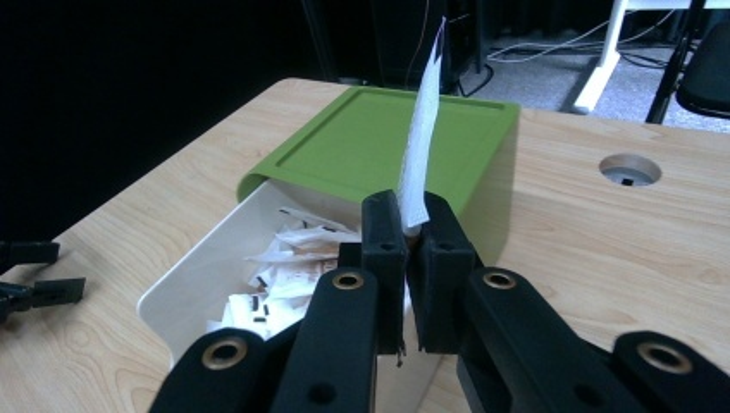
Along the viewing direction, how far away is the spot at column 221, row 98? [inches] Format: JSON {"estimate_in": 43.3}
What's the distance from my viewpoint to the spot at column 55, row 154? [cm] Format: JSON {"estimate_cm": 76.3}
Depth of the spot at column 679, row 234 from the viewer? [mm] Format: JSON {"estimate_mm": 294}
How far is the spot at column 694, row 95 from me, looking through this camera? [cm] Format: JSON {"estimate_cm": 69.1}
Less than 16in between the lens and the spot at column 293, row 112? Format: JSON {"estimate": false}
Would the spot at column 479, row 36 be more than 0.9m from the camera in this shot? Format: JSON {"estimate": true}
